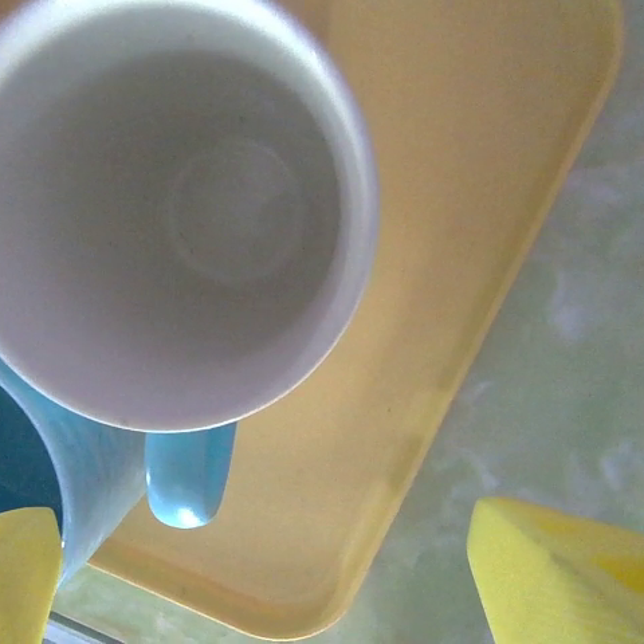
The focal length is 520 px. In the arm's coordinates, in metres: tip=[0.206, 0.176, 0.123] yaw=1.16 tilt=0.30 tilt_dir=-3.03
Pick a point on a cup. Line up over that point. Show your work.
Cup: pixel (157, 191)
Where the gripper would land: (305, 365)
Gap right in the image ≈ -0.049 m
Gap up in the image ≈ 0.066 m
Image right, in the arm's axes = (cos(yaw), sin(yaw)) = (cos(1.16), sin(1.16)) = (0.399, 0.917)
Image up, in the arm's axes = (-sin(yaw), cos(yaw)) = (-0.917, 0.399)
Move = gap right × image right + gap up × image up = -0.049 × (0.399, 0.917) + 0.066 × (-0.917, 0.399) = (-0.080, -0.019) m
Target = tip + move = (0.206, 0.176) + (-0.080, -0.019) = (0.126, 0.157) m
Distance to move = √((-0.080)² + (-0.019)²) = 0.082 m
Already lined up (within 0.02 m)? 0.082 ≥ 0.02, so no
